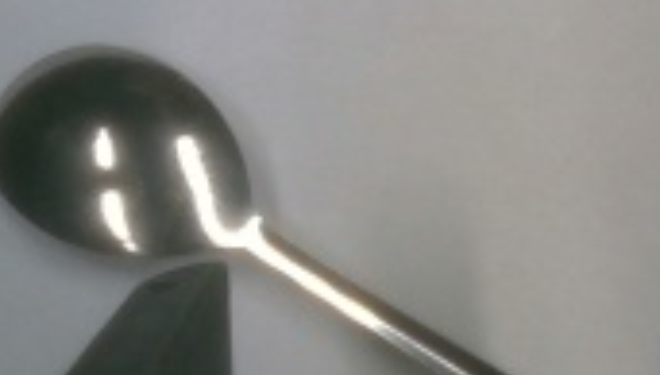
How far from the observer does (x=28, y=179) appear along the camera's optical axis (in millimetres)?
153

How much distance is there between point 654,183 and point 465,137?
0.124 ft

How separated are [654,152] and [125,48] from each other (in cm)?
10.4

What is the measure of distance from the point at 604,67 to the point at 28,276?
11.6 cm

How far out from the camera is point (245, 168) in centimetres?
15.7

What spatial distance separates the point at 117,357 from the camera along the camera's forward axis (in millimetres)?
80

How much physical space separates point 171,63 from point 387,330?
2.55 inches

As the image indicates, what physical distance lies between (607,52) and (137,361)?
0.402 ft

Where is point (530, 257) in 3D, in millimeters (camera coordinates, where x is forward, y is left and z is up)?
(155, -38, -13)

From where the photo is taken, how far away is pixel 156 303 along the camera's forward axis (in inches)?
3.62

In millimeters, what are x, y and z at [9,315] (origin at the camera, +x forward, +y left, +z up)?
(149, 56, -23)

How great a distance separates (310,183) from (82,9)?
5.5 centimetres

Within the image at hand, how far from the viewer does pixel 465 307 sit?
0.15 meters

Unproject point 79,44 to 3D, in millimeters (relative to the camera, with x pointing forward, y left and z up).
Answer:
(164, 47, 27)

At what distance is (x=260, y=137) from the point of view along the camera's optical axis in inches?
6.30

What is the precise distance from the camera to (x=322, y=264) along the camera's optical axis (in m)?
0.15

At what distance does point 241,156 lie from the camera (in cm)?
15.8

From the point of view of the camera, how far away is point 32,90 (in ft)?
0.52
